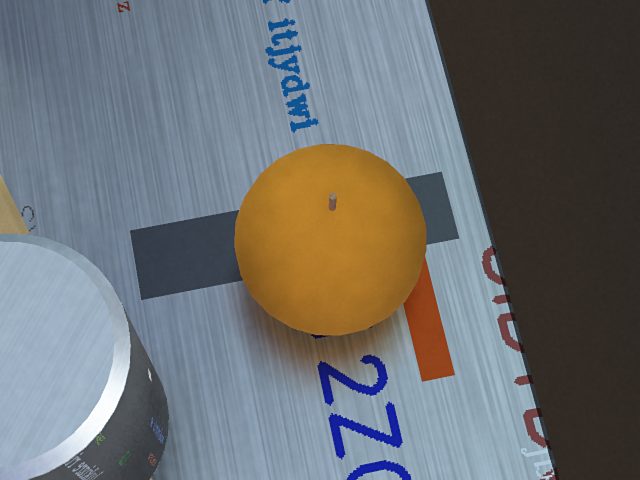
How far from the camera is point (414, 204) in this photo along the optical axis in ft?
1.376

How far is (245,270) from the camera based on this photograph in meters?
0.419

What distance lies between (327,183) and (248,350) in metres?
0.081

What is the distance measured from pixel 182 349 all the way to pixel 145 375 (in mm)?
78

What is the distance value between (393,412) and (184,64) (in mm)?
168

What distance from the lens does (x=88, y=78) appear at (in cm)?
48.9

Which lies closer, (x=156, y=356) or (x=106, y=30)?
(x=156, y=356)

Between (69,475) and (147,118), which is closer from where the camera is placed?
(69,475)

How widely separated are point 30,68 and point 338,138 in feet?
0.429

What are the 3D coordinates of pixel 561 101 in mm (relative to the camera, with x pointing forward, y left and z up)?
(818, -166, 95)

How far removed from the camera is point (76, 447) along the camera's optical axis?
33.0 cm

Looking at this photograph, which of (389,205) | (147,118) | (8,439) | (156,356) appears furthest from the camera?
(147,118)

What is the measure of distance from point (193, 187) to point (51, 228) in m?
0.058

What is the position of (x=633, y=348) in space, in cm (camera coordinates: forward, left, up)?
(76.6, -20.2, -7.0)

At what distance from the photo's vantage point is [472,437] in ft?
1.444

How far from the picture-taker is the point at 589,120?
2.516 feet

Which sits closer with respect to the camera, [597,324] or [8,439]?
[8,439]

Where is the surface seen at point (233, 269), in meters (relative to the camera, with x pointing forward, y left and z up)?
(0.462, 0.034, -0.011)

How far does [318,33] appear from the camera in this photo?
498 mm

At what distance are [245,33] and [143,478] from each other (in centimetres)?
19.0

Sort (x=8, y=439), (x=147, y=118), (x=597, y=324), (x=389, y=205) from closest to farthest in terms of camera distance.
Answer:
(x=8, y=439) < (x=389, y=205) < (x=147, y=118) < (x=597, y=324)

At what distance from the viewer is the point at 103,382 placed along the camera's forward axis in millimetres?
334

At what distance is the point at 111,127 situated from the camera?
48.2 cm
